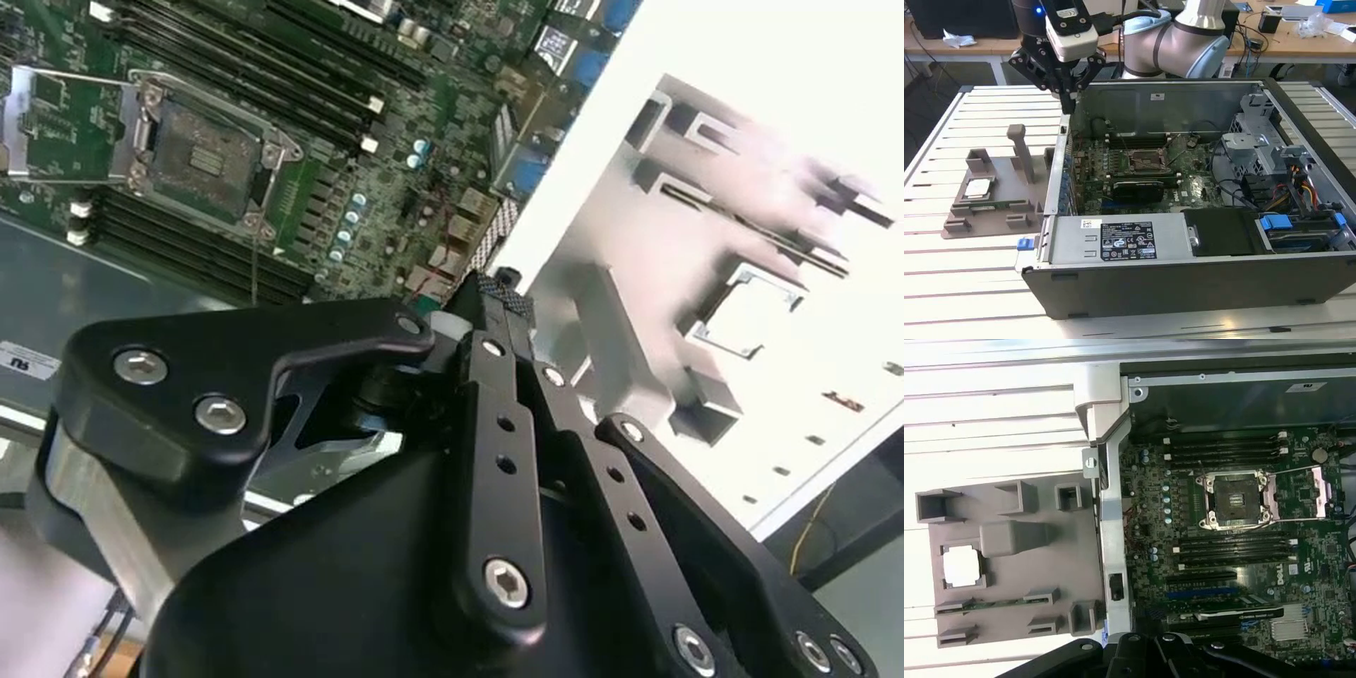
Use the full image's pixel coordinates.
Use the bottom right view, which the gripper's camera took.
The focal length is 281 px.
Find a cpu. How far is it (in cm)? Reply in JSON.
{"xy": [961, 567], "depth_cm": 34.7}
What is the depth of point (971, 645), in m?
0.365
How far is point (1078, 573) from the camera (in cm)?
36.6
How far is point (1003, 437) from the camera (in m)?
0.377
